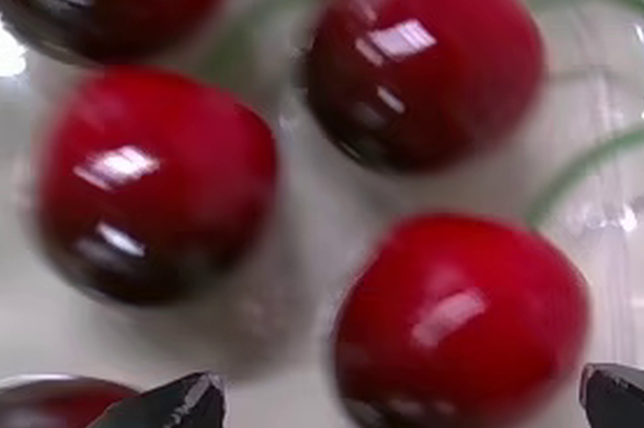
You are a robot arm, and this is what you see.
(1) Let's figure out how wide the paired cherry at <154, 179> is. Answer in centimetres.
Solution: 3 centimetres
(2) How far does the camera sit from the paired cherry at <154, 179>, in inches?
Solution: 4 inches
